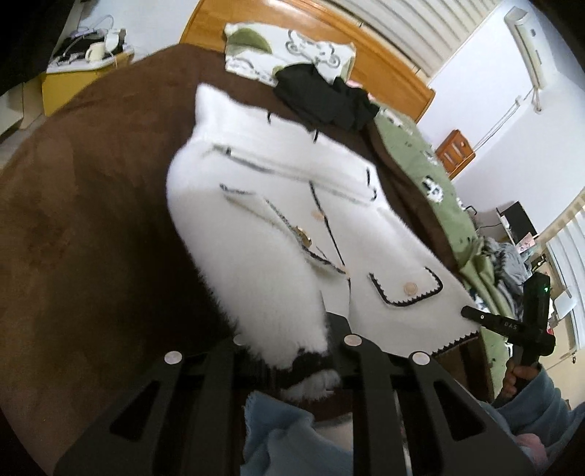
* **foreground pick, the wooden headboard seen at (388, 70) vs the pillow seen at (289, 51):** The pillow.
* **distance between the pillow seen at (289, 51) and the wooden headboard seen at (388, 70):** 581mm.
* **closest to lens, point (440, 211) or point (310, 59):** Point (440, 211).
